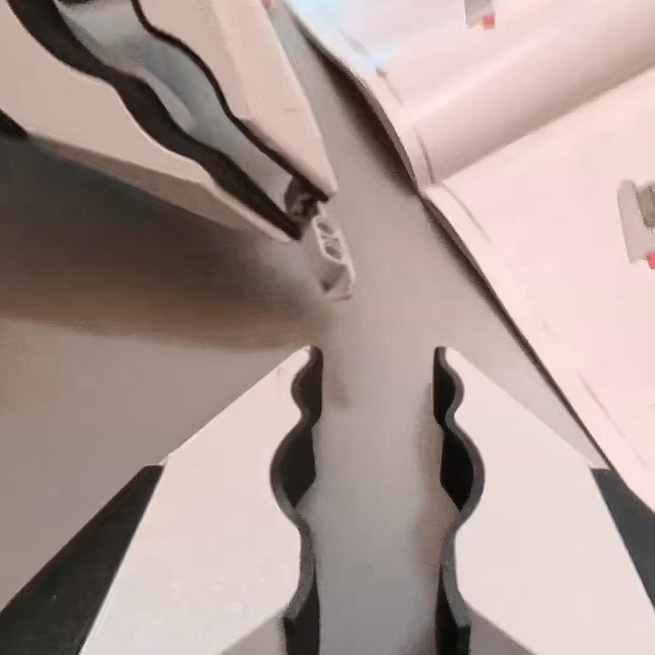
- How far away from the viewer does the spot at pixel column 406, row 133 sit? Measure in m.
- 0.187 meters
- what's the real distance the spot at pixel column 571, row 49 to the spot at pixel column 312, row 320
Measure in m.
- 0.119 meters
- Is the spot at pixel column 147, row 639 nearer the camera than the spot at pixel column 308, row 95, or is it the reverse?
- The spot at pixel column 147, row 639
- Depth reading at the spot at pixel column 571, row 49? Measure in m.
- 0.187 meters
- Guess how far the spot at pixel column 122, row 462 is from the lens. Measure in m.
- 0.174 meters
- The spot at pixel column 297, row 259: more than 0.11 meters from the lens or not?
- Yep
